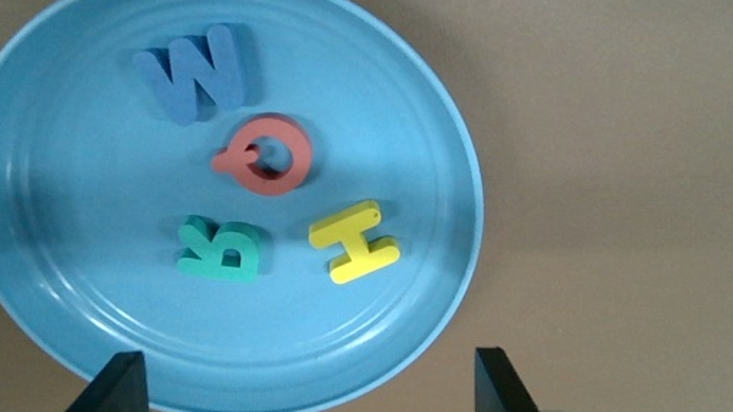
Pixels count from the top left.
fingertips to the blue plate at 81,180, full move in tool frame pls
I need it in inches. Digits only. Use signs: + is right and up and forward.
(-3.8, 1.6, 2.7)

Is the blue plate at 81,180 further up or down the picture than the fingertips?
up

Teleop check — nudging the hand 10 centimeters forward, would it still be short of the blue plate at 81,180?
no

